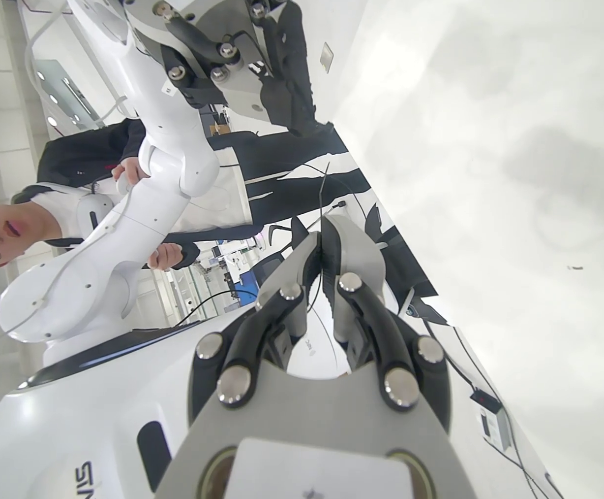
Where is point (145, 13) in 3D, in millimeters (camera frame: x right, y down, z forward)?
(-79, -120, 107)

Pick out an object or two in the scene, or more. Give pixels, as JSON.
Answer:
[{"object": "tie", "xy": [320, 206]}]

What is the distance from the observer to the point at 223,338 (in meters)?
0.078

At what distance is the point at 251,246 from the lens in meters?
4.316

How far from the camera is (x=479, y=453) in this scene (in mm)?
1382

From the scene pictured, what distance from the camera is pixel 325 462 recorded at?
0.160ft

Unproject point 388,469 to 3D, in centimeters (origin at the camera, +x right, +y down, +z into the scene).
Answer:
(1.8, 4.4, 4.7)

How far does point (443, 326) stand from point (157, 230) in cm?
145.9

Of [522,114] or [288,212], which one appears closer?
[522,114]

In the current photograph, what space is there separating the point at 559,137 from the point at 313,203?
0.838 m

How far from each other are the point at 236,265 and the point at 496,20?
4.540m

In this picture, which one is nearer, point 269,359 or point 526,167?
point 269,359

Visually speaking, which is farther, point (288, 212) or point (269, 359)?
point (288, 212)

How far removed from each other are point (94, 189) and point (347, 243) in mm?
911

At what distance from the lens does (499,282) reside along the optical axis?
0.981 ft

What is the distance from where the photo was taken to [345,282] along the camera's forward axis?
0.087 meters

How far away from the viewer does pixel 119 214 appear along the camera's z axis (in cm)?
40.4

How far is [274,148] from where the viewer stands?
825 mm
